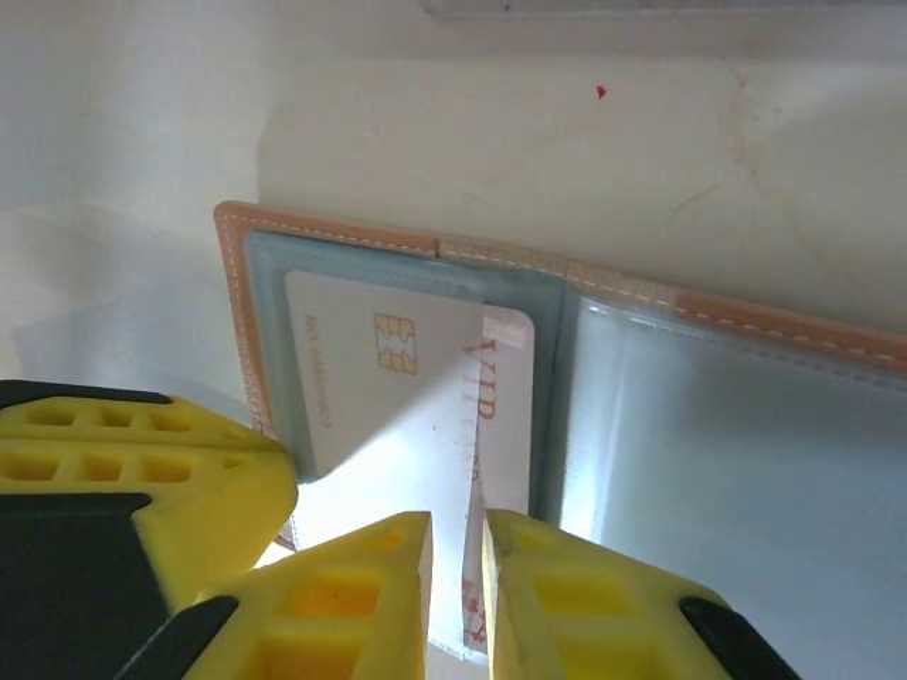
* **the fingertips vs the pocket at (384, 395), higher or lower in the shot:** Lower.
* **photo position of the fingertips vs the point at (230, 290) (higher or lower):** Lower.
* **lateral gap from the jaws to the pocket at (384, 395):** Left 1.5 centimetres.
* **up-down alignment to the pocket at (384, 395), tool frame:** Up 1.2 centimetres.
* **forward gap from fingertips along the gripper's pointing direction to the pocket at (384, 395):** 2.6 centimetres.
